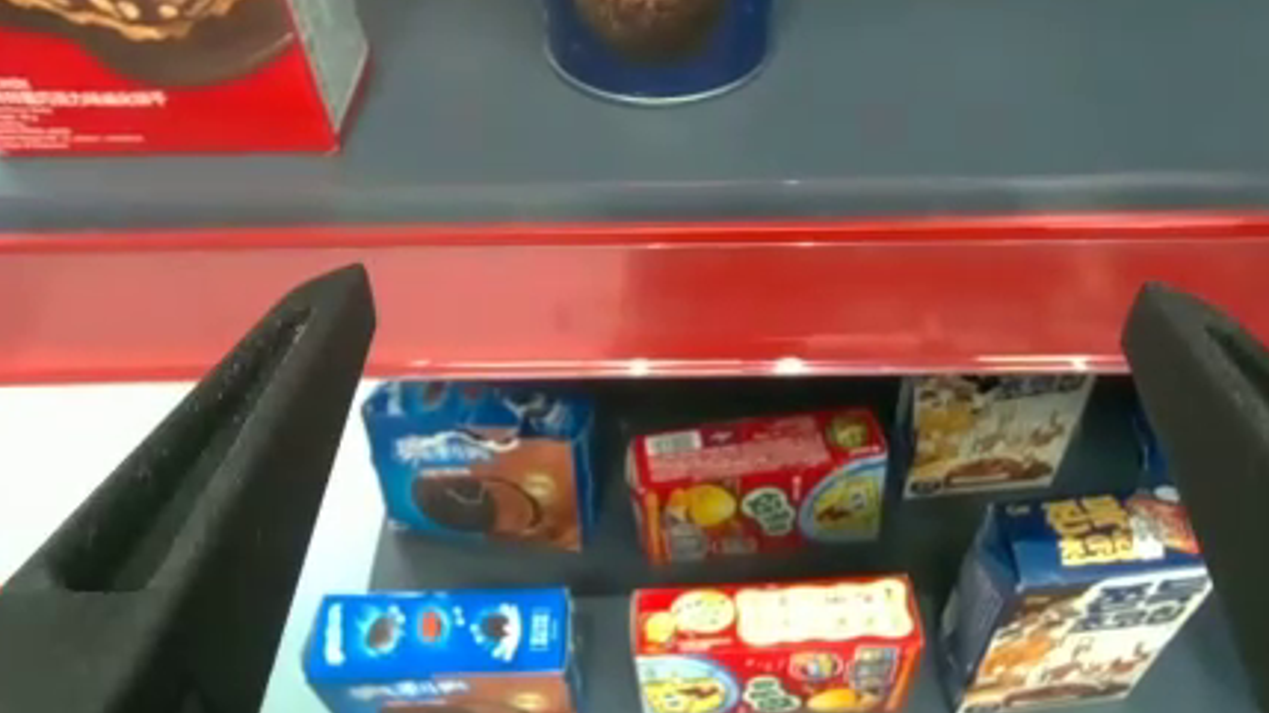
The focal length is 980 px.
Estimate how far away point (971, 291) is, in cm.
25.0
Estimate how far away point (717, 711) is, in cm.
56.6
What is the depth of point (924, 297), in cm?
25.1
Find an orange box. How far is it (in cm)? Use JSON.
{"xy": [806, 646], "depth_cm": 52.8}
